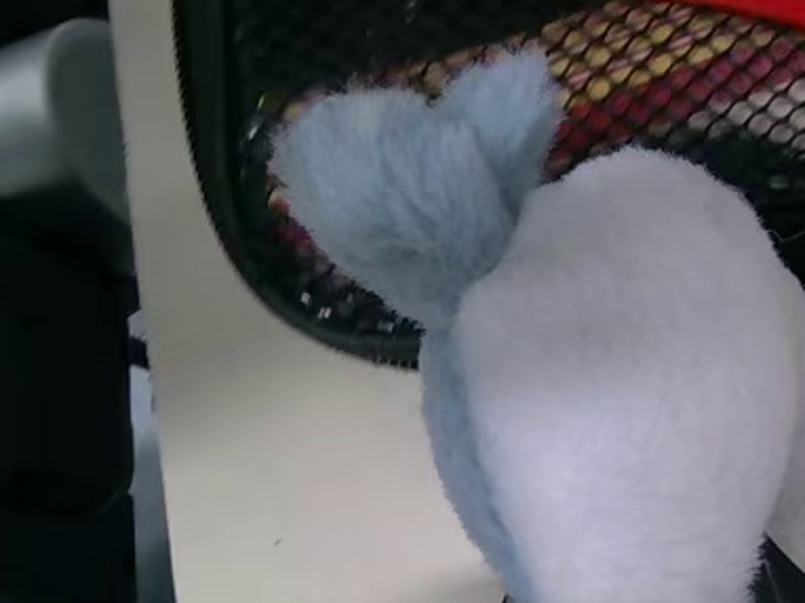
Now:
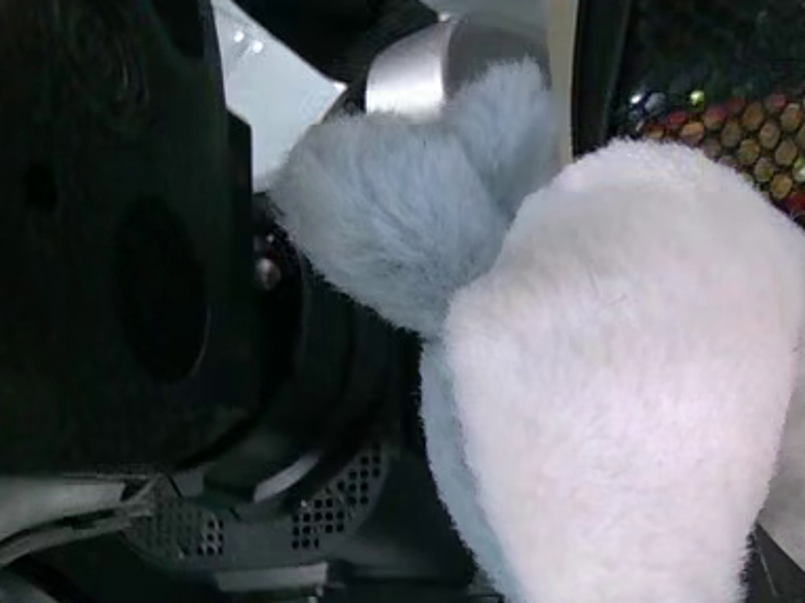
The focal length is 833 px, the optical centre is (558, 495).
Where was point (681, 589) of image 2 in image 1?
moved
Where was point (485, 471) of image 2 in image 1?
moved
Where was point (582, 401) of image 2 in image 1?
moved
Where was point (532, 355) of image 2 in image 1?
moved
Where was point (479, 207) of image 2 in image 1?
moved
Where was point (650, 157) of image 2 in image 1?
on the gripper
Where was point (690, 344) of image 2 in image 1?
moved
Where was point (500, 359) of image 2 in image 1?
moved
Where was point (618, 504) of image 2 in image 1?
moved
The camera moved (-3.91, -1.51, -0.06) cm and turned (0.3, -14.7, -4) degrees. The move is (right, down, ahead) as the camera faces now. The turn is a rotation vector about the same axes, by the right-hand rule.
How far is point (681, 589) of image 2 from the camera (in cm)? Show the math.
In image 1: it moved, so can't triangulate
Depth by eye ≈ 6.5 cm
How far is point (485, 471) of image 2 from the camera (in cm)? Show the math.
In image 1: it moved, so can't triangulate
Depth by eye ≈ 6.5 cm
